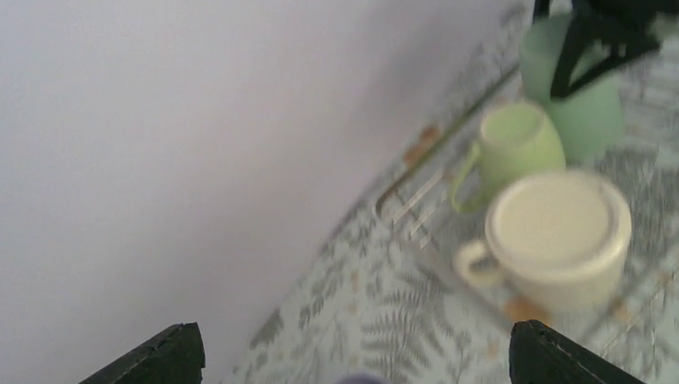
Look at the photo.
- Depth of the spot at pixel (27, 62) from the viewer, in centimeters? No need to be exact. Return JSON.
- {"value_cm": 28}
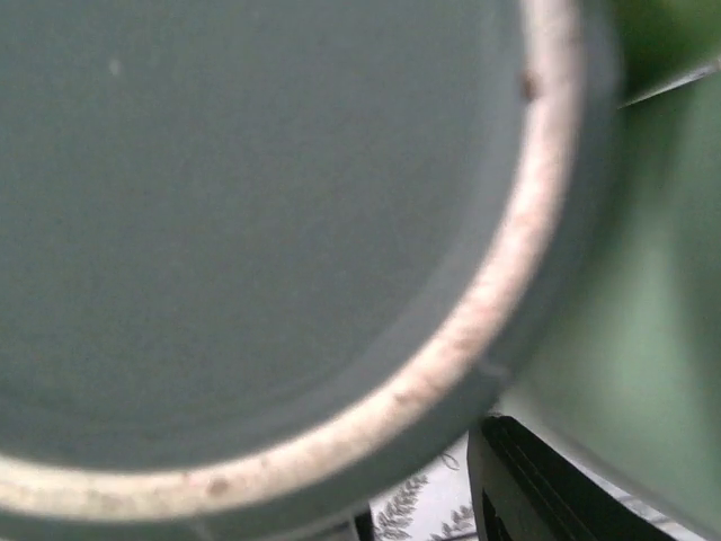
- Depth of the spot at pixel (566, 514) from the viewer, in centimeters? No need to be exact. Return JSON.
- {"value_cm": 6}
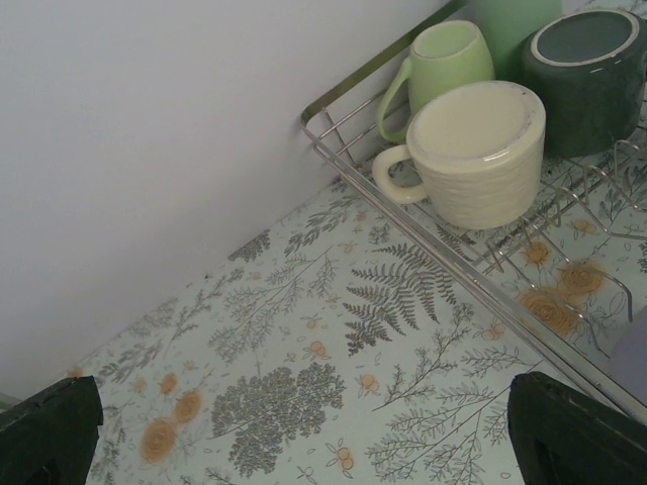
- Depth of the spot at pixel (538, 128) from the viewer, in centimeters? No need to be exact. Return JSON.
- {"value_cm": 32}
